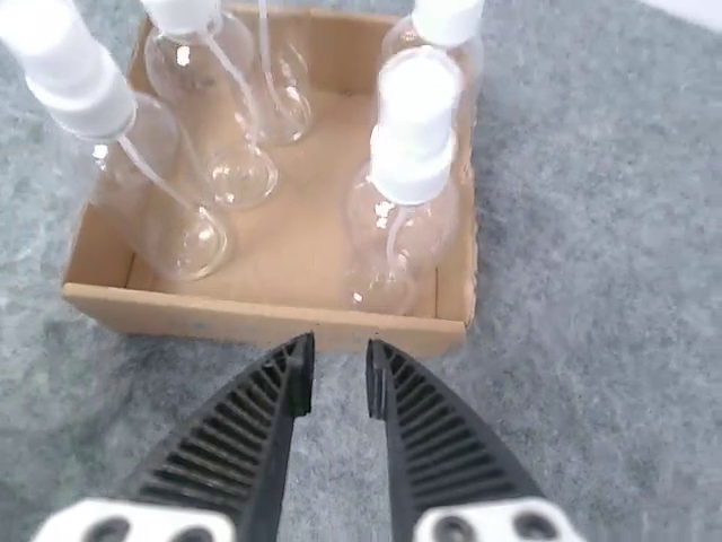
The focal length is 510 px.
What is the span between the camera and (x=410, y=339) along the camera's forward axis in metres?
0.211

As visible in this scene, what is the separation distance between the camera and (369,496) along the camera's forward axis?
222 mm

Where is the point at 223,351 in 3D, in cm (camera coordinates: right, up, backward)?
(-7.0, -3.7, -24.0)

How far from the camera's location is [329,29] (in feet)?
0.834

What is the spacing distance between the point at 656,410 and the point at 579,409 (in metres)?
0.038

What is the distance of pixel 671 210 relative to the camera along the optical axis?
0.290 m

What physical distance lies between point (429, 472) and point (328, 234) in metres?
0.185

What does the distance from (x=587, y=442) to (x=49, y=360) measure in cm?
25.0

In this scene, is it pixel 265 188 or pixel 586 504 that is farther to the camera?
pixel 265 188

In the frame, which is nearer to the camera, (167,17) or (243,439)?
(243,439)

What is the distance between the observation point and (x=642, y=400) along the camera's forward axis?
24.9 cm

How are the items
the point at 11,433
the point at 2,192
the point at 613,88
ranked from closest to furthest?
the point at 11,433 → the point at 2,192 → the point at 613,88

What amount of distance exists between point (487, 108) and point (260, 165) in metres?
0.141

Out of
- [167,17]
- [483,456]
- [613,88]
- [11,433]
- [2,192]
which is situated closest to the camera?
[483,456]

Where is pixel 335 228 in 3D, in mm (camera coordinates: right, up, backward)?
(-19, 23, -267)

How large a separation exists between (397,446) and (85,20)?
0.344 m

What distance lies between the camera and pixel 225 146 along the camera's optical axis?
0.914ft

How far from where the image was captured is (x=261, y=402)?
0.122 meters

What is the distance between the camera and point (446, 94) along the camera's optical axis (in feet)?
0.406

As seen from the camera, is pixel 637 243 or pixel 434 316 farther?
pixel 637 243

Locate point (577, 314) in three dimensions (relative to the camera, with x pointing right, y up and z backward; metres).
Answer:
(0.106, -0.022, -0.263)

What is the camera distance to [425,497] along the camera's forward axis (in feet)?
0.285

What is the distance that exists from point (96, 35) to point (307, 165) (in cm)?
16.4
